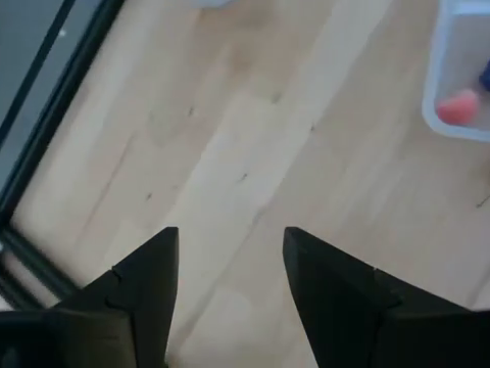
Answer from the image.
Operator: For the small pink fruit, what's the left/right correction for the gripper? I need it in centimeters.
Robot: right: 20.2
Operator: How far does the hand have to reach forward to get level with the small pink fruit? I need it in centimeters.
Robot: 18.3
